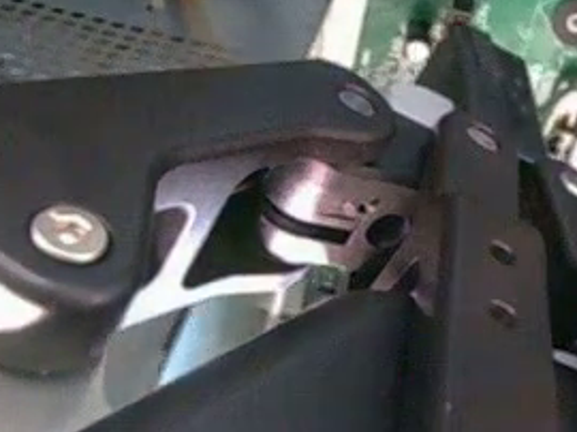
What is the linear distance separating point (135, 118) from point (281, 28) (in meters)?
0.104

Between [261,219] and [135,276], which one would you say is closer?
[135,276]

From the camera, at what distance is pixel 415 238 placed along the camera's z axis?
10.5 centimetres

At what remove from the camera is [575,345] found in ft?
0.332

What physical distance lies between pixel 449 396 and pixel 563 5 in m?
0.142

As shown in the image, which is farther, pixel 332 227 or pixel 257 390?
pixel 332 227

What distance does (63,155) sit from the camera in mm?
84

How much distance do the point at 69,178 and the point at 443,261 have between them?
0.038 metres

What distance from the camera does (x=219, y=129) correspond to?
9.8cm

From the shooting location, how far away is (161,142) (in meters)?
0.092

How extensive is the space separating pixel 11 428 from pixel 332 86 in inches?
2.43

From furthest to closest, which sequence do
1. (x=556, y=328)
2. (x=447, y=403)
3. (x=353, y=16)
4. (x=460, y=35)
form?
(x=353, y=16) > (x=460, y=35) > (x=556, y=328) > (x=447, y=403)

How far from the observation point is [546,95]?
0.203 meters

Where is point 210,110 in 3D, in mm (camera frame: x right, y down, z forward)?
(-9, -12, 100)

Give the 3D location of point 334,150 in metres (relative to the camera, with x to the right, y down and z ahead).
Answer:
(0.006, -0.008, 0.109)

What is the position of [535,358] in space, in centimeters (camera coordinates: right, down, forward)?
(2.4, 1.4, 8.1)

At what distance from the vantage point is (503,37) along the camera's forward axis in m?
0.197

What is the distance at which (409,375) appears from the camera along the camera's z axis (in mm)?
82

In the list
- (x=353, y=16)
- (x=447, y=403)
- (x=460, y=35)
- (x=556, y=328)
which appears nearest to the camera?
(x=447, y=403)

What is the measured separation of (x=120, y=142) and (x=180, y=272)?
0.022 metres

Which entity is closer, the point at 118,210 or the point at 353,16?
the point at 118,210

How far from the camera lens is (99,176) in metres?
0.084

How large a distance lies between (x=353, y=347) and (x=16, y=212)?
0.033m
